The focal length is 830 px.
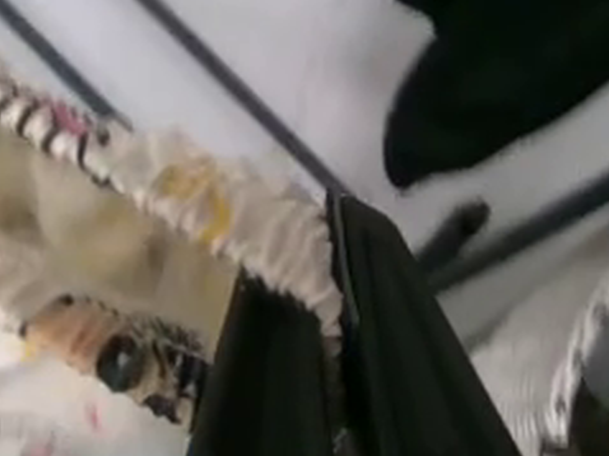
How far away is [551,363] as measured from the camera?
521 millimetres

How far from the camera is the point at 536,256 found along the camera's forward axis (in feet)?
2.325

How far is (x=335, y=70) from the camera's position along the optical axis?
105.9cm

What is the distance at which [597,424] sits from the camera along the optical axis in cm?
85.5

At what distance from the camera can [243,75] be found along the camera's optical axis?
1.010 m

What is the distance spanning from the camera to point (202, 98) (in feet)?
3.224

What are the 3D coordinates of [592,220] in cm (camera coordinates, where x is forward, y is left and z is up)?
(63.9, -21.6, 0.5)

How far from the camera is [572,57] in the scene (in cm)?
44.5

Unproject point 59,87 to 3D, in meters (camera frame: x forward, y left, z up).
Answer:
(0.927, 0.278, 0.159)

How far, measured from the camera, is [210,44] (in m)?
1.008

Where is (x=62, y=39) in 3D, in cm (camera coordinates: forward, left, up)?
(94.3, 28.0, 21.7)

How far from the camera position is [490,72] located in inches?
19.95
